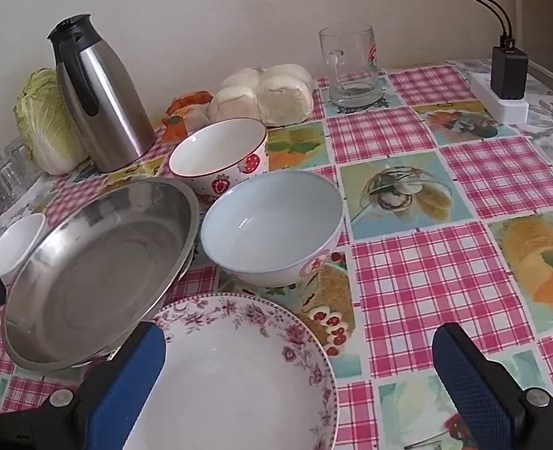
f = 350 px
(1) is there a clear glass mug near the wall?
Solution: yes, there is
(2) Measure the straight-line distance from the surface at (28, 80) to the table @ (439, 260). (Unit: metres) Round it.
Solution: 0.71 meters
(3) Could you work out the distance between the pale blue bowl @ (273, 226) and the flowered plate @ (231, 417) in metres? Round it.
Solution: 0.16 meters
(4) Has the flowered plate @ (231, 417) got more than 0.085 meters of space between it and the camera?
Solution: yes
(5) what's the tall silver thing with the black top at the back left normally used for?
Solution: keeping drinks hot or cold and pouring them
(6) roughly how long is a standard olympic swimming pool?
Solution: about 50 metres
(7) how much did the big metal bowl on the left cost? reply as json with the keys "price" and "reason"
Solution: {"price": null, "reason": "can't tell the price from a photo"}
